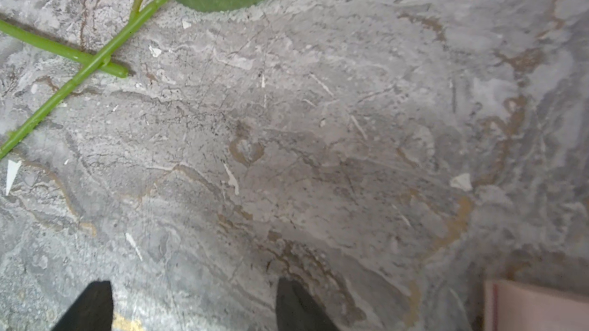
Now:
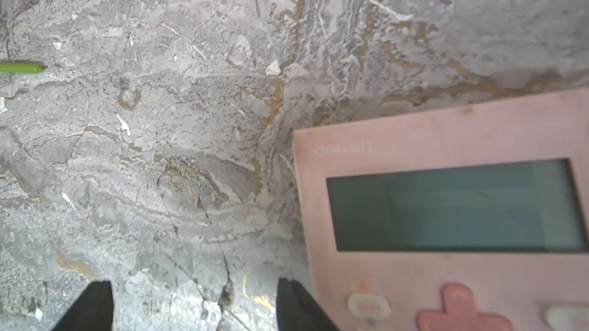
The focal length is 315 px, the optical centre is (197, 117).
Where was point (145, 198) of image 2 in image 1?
[245, 278]
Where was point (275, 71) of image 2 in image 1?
[464, 186]
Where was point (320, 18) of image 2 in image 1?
[542, 142]
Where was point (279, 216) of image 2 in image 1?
out of view
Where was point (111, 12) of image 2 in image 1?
[240, 37]
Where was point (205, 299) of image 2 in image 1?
out of view
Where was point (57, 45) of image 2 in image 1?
[155, 51]
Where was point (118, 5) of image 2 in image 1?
[253, 32]
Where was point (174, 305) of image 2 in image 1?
out of view
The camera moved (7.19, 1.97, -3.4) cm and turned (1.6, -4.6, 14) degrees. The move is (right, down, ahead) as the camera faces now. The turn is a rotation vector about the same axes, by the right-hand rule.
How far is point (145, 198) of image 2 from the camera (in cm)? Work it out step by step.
In image 1: (245, 278)
Lens distortion: small, but non-square pixels can throw off triangulation
Depth by eye ≈ 16.0 cm
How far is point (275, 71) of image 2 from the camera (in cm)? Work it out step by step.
In image 1: (464, 186)
Lens distortion: small
Without the rotation = (464, 186) rotated by (-1.6, 4.6, -14) degrees = (523, 125)
Shift in x = 523 − 275 = 248 px
Pixels from centre = 523 − 197 = 326 px
Depth = (focal length × move right − pixels from centre × move ahead) ÷ shift = (315 × 7.19 − 326 × (-3.4)) ÷ 248 = (2264.85 − (-1108.4)) ÷ 248 = 3373.25 ÷ 248 = 13.6 cm
